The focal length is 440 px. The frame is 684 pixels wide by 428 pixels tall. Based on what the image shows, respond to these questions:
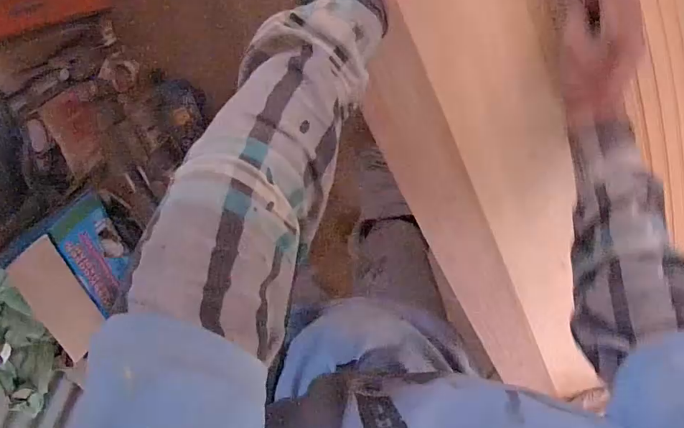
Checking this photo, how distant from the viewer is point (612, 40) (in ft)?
0.949

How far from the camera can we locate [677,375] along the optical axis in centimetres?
24.0

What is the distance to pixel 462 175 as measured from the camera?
0.427 m

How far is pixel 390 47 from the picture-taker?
365mm

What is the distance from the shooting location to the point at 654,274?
286 millimetres

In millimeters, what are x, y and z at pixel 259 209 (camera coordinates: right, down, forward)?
(-42, -2, 223)

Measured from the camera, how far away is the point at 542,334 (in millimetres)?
545

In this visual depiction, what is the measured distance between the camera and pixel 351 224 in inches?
34.28

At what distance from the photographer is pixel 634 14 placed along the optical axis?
27.9 cm

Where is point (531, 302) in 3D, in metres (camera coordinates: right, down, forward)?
(0.235, 0.116, 0.515)

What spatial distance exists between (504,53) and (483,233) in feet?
0.649

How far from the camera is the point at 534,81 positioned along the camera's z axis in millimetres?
370

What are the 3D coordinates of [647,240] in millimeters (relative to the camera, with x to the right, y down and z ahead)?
(241, 26, 292)
